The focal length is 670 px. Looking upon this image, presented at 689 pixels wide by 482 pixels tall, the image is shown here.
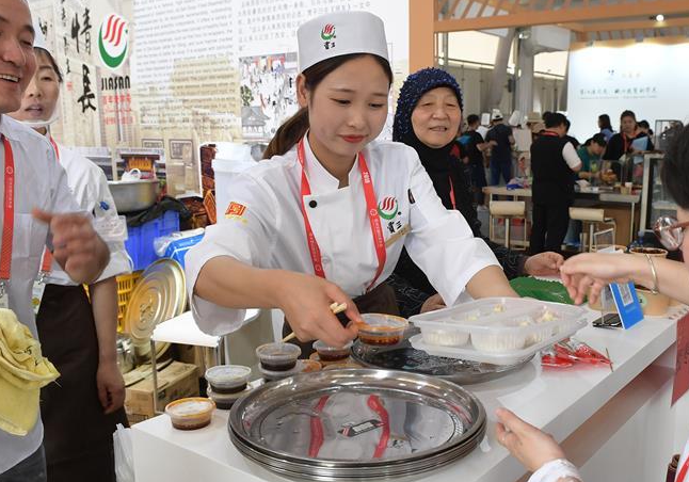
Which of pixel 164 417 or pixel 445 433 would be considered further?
pixel 164 417

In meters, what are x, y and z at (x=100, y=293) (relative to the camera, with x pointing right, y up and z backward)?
(-0.77, -0.17, -2.14)

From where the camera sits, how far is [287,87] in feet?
12.3

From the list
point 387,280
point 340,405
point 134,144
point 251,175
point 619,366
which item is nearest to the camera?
point 340,405

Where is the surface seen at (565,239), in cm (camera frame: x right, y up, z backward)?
(269, 2, -816)

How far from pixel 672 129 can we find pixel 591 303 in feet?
1.92

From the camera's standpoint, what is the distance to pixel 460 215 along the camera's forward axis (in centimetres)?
194

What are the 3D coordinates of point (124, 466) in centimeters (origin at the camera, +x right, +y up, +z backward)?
(-49, -50, -149)

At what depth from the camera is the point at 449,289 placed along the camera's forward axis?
1.84m

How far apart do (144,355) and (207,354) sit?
362 millimetres

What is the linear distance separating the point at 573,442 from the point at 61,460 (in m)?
1.50

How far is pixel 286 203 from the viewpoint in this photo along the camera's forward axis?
5.89 ft

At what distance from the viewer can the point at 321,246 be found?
182cm

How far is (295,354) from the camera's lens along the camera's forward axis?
4.45 feet

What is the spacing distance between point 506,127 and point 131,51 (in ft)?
20.2

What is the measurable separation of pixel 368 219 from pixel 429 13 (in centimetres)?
176

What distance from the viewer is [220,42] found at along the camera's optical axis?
13.3 feet

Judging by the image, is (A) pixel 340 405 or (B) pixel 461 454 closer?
(B) pixel 461 454

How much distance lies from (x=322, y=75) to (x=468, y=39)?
11.4 metres

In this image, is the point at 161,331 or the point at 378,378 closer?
the point at 378,378

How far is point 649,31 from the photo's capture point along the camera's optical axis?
11888 mm

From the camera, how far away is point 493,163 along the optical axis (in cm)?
959

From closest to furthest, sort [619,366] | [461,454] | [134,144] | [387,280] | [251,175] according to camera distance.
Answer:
[461,454], [619,366], [251,175], [387,280], [134,144]
